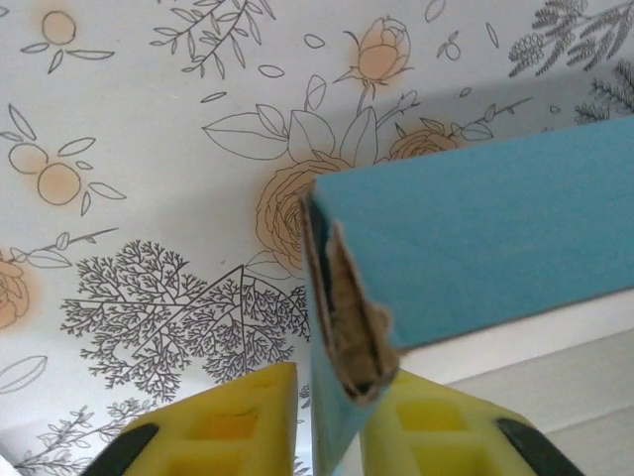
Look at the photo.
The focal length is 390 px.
does the point at x=418, y=17 sit further than 16 centimetres away from the lens -> No
Tell me the distance between the camera and the point at x=49, y=445. Roughly is fine. Spell it out. -> Fourteen centimetres
Roughly how far is the point at x=418, y=17 from the point at x=39, y=38 in the actual scene? Roughly is fine. Spell it out. -> Eleven centimetres
If you stretched a string from the point at x=213, y=78 straight to the point at x=49, y=445, how long would it be? Roughly is fine. Spell it out. -> Fourteen centimetres
From the camera, how far is the point at x=213, y=78? Roughly is fine. Spell it out. -> Eleven centimetres
Say the depth of the point at x=265, y=148. Roughly is fine. Spell it out. -> Twelve centimetres
